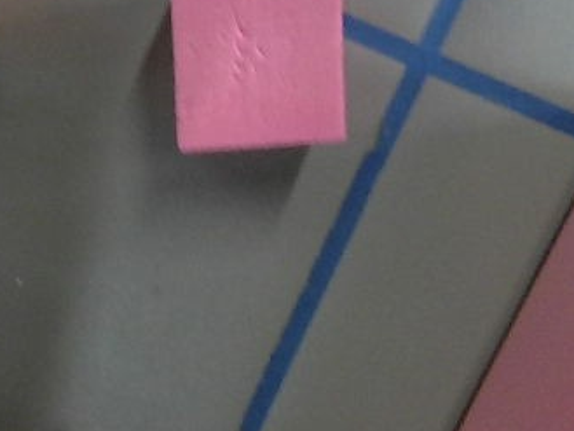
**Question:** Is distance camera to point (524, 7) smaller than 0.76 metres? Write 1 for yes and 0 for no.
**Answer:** 1

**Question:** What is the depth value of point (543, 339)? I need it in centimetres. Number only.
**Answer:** 34.0

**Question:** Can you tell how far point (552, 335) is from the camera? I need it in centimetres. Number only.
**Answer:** 33.3

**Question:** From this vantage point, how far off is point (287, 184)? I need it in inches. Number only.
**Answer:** 13.7

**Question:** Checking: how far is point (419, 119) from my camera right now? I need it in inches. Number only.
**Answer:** 13.8

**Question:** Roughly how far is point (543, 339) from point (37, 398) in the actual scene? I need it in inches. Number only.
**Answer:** 8.4

